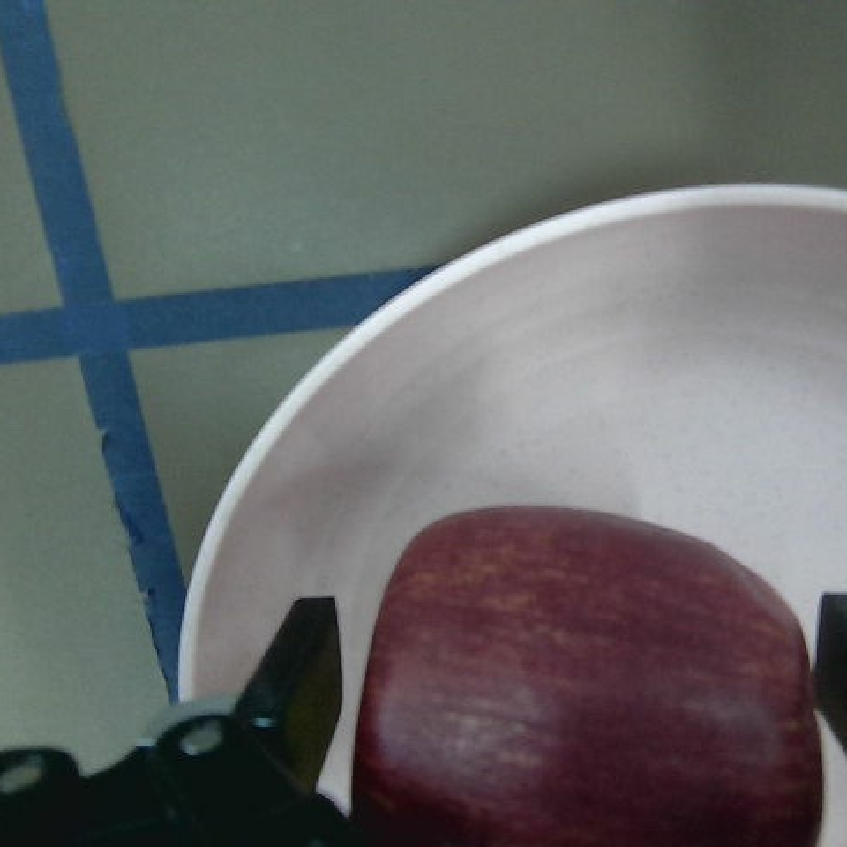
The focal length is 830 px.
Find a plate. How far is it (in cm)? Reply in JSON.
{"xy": [810, 380], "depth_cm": 15.9}
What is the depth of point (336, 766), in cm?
16.9
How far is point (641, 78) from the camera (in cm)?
14.8
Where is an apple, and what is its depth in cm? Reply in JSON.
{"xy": [586, 680], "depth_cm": 10.7}
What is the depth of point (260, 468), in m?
0.141
